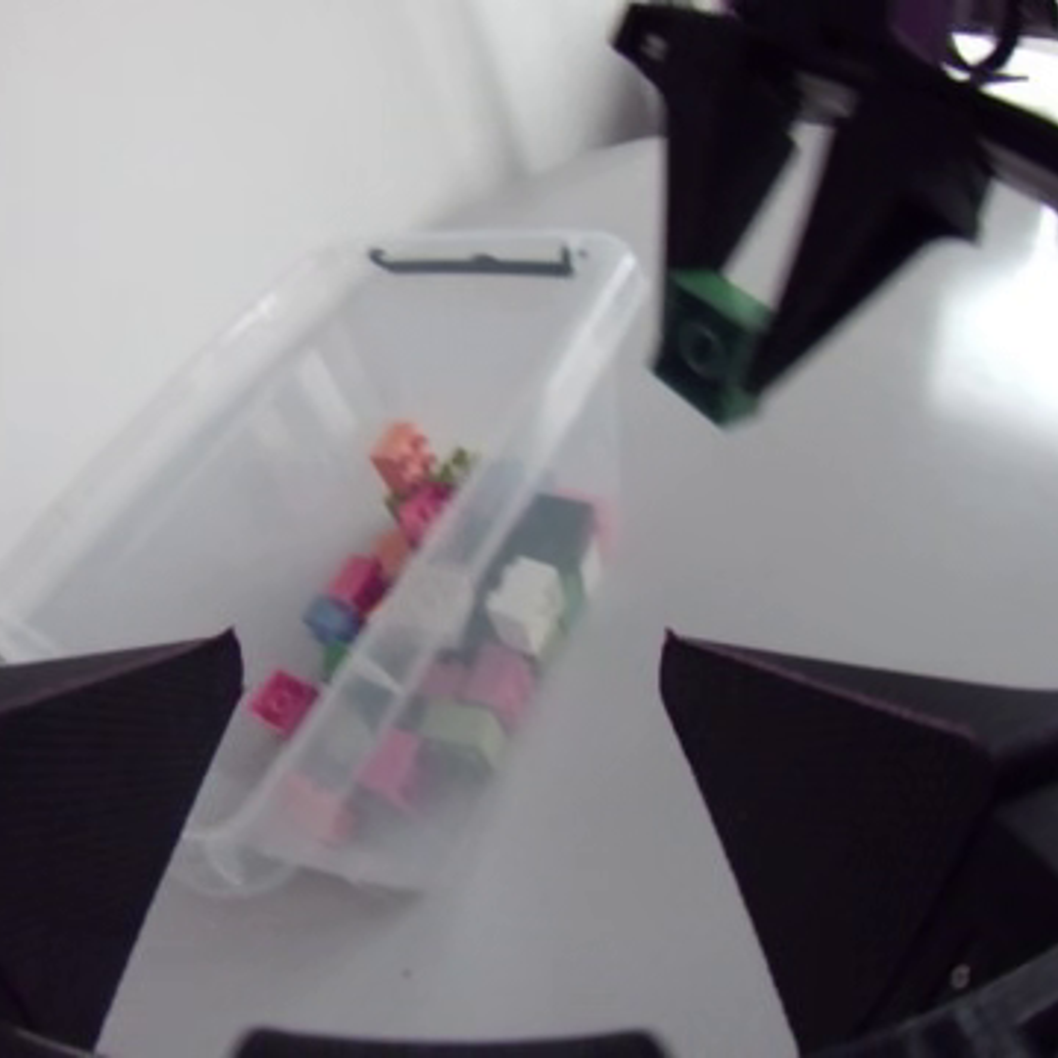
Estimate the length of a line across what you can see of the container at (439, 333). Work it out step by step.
True size ~ 22.7 cm
Opposite edges: (187, 368), (536, 687)
Size in the image = sqrt((536 - 187)**2 + (687 - 368)**2) = 473 px
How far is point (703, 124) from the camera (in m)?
0.151
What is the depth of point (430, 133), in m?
0.756
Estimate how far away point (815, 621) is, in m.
0.303
